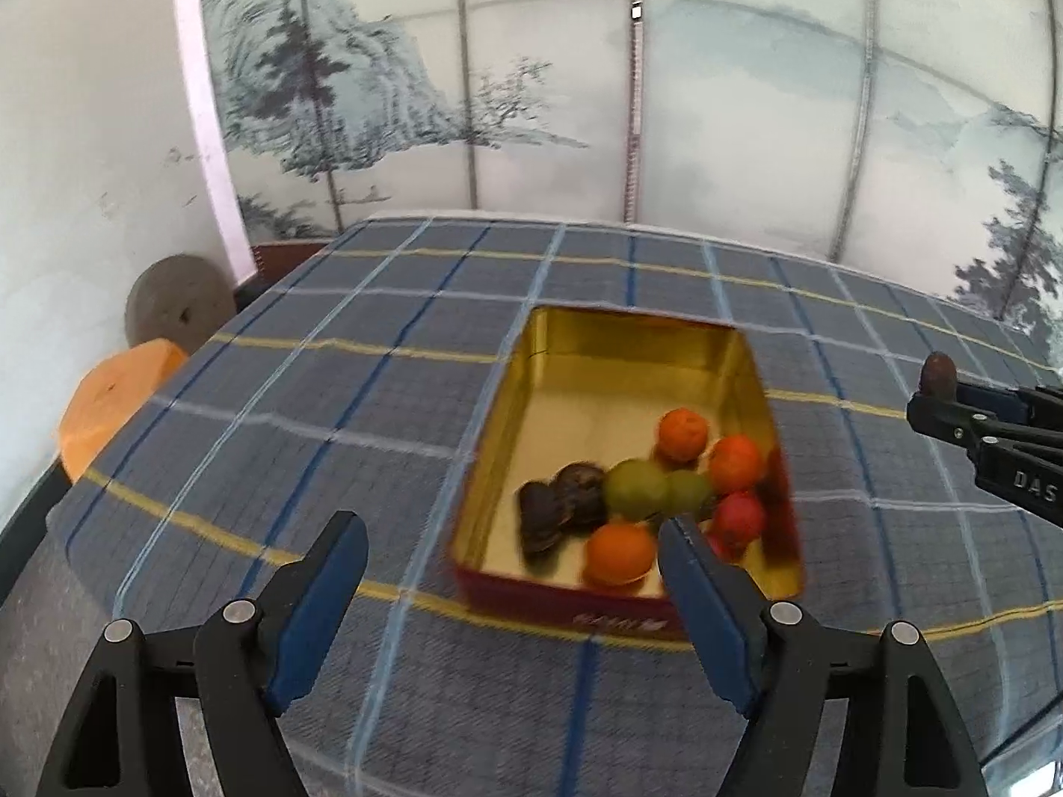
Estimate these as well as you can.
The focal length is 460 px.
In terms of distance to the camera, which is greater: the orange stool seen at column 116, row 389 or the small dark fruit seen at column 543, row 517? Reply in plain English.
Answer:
When the orange stool seen at column 116, row 389 and the small dark fruit seen at column 543, row 517 are compared by camera distance, the farther is the orange stool.
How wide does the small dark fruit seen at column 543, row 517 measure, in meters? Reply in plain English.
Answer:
From the image, the width of the small dark fruit seen at column 543, row 517 is estimated at 0.024 m.
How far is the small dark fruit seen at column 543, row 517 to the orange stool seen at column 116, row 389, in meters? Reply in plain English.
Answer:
The distance of the small dark fruit seen at column 543, row 517 from the orange stool seen at column 116, row 389 is about 0.873 m.
